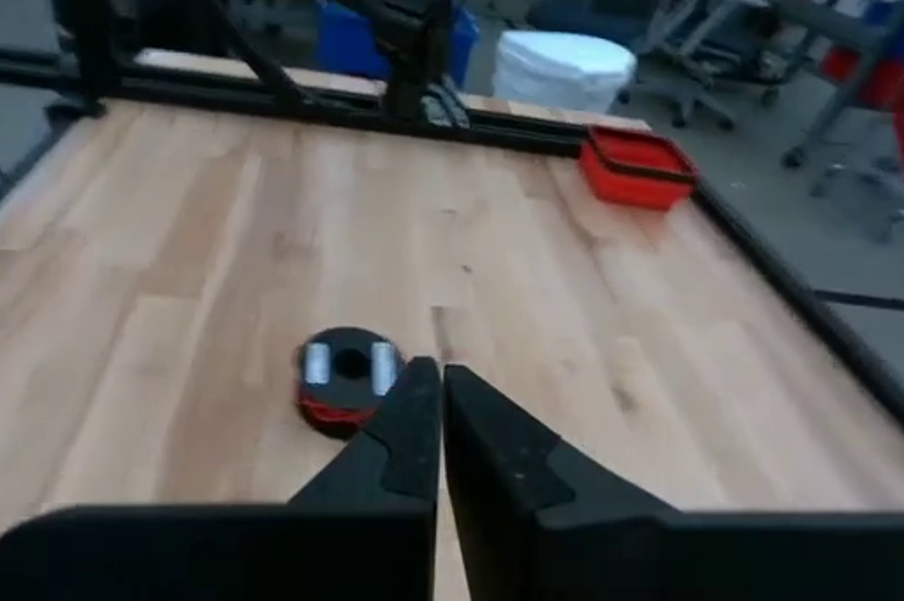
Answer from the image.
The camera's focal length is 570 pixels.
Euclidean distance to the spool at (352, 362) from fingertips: 25.4 centimetres
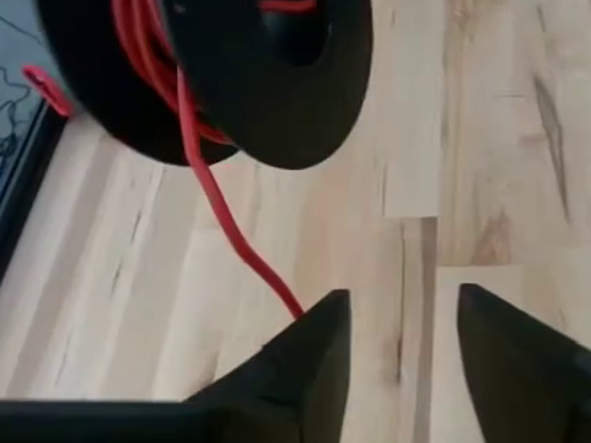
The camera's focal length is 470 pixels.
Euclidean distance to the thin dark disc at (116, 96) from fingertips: 7.6 centimetres
